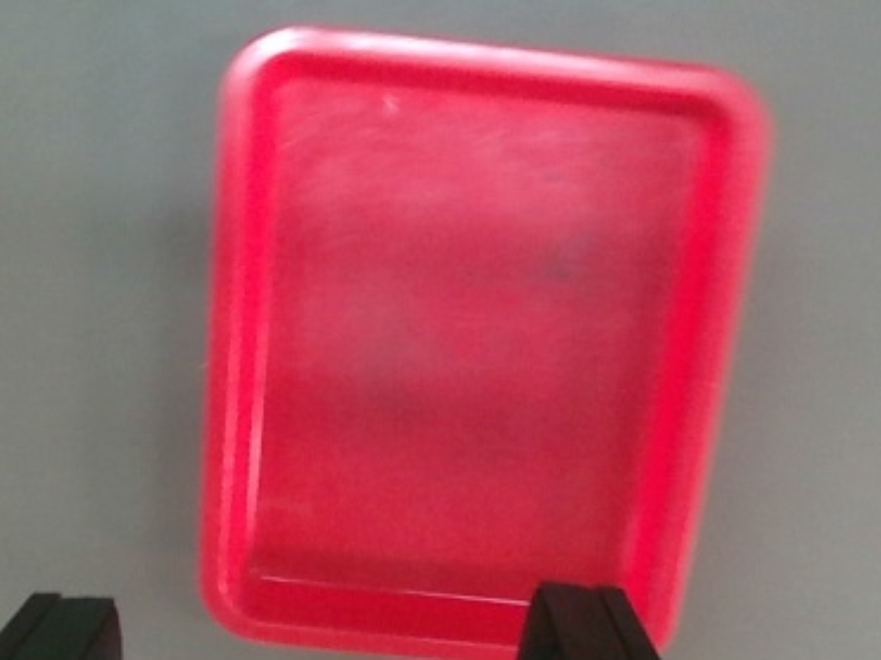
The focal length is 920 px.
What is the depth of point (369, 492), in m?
0.52
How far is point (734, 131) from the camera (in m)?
0.45
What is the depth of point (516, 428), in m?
0.51
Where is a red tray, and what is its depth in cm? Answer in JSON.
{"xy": [476, 335], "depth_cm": 50.0}
